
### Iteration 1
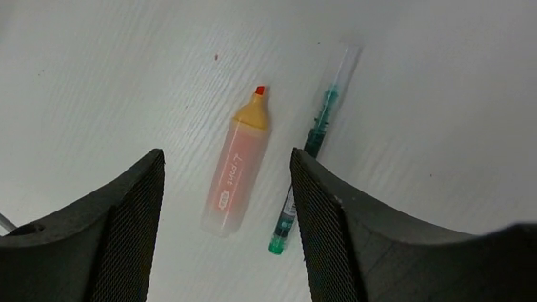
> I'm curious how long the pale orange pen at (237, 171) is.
About 10.5 cm.

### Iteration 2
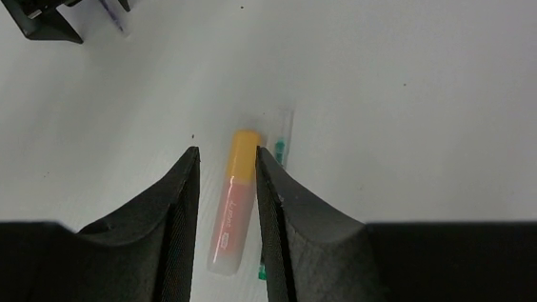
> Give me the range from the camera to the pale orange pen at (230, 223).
About 30.5 cm.
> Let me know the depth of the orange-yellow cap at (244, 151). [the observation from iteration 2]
About 31.5 cm.
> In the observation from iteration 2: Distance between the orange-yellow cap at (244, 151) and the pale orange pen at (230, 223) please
About 5.9 cm.
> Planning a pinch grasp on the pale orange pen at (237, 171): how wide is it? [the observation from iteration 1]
About 2.6 cm.
